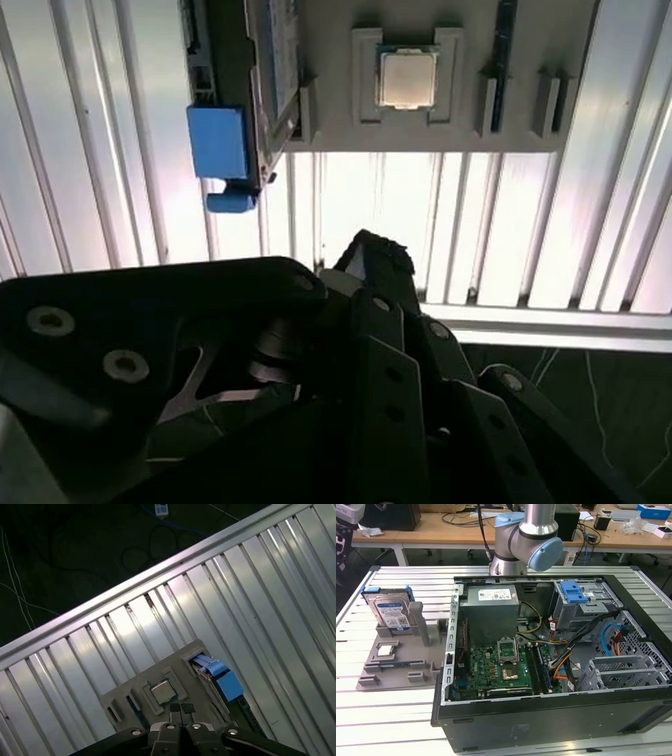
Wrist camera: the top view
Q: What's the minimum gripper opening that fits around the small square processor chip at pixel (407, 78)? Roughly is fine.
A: Around 3 cm across.
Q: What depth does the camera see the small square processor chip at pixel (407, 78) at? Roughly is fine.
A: Roughly 31 cm from the viewpoint.
